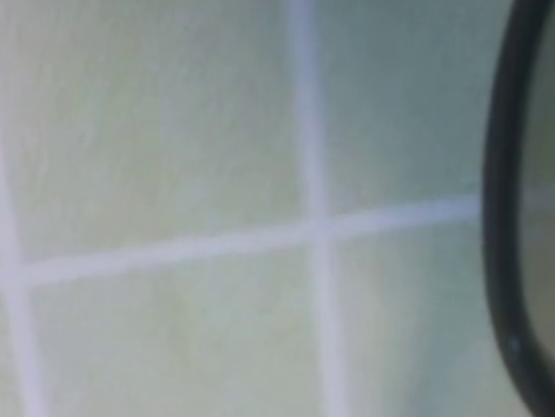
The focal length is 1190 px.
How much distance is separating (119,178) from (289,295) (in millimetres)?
28

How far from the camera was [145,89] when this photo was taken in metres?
0.154

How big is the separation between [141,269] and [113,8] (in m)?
0.034

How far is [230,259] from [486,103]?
0.128 ft

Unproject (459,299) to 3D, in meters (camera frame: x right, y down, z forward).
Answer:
(0.024, 0.012, 0.163)

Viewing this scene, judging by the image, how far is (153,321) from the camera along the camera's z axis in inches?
6.27

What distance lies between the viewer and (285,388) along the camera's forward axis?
0.163 meters

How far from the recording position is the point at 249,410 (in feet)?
0.534

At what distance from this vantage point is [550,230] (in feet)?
0.536

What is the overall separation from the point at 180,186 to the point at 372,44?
0.031 meters

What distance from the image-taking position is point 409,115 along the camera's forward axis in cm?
15.9

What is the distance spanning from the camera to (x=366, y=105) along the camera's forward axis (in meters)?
0.158

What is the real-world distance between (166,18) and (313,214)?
0.032 metres

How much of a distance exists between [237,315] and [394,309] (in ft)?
0.069

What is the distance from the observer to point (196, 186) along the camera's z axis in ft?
0.515

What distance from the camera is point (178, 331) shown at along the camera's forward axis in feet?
0.524

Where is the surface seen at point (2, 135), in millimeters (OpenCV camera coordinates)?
(-35, -9, 153)

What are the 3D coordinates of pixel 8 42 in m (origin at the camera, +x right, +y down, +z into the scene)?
(-0.034, -0.021, 0.152)
